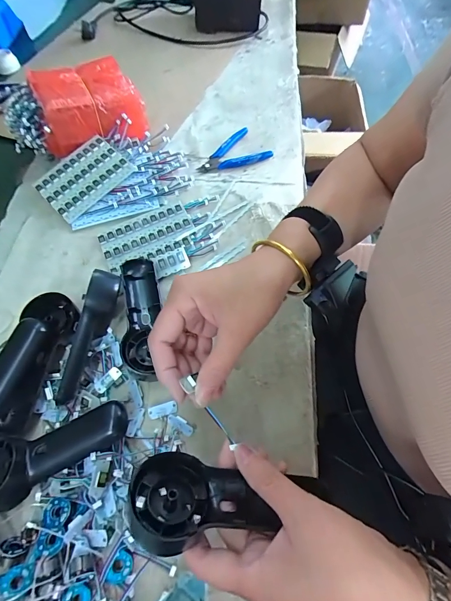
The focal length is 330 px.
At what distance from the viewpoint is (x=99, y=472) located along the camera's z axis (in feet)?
0.989

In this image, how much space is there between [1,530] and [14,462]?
5.9cm

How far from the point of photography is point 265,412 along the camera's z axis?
1.145 ft

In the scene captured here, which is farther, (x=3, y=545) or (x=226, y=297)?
(x=3, y=545)

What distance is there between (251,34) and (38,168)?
545mm

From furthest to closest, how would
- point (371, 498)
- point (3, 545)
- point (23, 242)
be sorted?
point (23, 242) → point (371, 498) → point (3, 545)

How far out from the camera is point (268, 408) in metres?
0.351

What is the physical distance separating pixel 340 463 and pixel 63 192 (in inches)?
21.23

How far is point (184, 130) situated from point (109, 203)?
20.7cm

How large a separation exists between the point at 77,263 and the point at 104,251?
40 millimetres

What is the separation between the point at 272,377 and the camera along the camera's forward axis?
0.366 metres

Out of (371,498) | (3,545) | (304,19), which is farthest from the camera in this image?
(304,19)

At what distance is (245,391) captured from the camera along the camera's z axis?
0.360 meters

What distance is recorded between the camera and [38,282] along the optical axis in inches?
17.15

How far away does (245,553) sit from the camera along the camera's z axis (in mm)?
221

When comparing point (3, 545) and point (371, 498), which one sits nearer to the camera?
point (3, 545)

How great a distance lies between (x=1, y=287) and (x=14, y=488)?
0.253 m

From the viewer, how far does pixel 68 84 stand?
49.5 centimetres

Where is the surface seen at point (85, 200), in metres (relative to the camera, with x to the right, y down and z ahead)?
(-0.204, -0.146, 0.485)

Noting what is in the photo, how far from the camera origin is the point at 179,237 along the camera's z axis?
455 millimetres

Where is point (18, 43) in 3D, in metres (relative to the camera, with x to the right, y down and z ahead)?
(-0.500, -0.622, 0.805)

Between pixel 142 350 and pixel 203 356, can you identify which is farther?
pixel 142 350

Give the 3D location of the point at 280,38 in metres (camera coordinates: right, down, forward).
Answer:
(0.121, -0.575, 0.731)
